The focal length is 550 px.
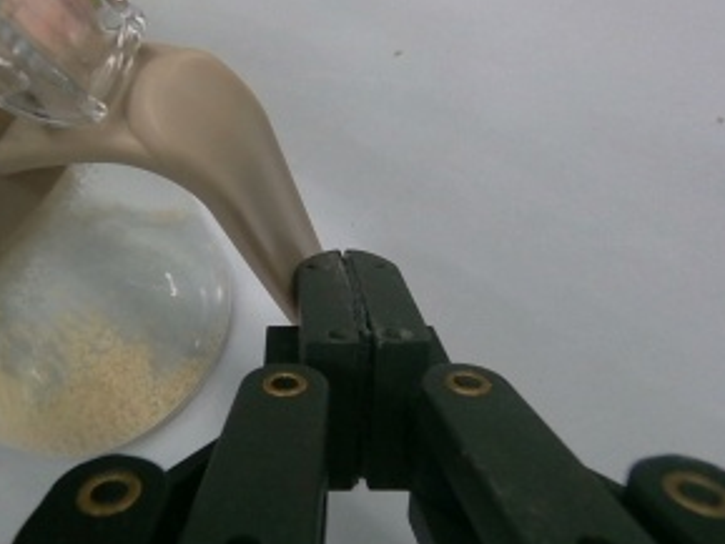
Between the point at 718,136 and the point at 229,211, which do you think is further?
the point at 718,136

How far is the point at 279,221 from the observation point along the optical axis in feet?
0.250

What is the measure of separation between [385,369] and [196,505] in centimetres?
3.3

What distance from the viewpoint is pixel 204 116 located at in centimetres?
6.7

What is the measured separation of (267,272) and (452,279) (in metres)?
0.073

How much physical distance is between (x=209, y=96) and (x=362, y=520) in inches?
3.64

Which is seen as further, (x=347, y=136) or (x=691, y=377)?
(x=347, y=136)

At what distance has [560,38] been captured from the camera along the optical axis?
17.8 cm

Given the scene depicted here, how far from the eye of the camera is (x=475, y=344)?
0.438ft

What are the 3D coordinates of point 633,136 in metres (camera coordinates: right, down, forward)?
(0.073, -0.037, 0.156)

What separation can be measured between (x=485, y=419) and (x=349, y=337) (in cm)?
2.1

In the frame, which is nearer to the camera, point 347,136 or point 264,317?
point 264,317

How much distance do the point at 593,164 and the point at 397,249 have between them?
0.188 feet

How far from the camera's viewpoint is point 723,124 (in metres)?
0.154

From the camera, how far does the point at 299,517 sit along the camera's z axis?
47 mm

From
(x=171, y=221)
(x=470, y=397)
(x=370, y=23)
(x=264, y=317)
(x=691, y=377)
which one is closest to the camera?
(x=470, y=397)

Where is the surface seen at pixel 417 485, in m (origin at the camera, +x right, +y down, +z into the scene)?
(0.007, 0.030, 0.077)

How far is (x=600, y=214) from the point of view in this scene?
14.6 cm

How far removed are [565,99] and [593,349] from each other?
7.8 cm

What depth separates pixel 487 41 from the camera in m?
0.183

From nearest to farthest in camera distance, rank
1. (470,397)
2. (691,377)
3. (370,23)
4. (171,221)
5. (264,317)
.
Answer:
(470,397) → (691,377) → (264,317) → (171,221) → (370,23)

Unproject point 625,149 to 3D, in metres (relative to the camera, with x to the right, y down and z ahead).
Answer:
(0.070, -0.033, 0.155)

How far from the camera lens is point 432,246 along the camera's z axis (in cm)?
14.8
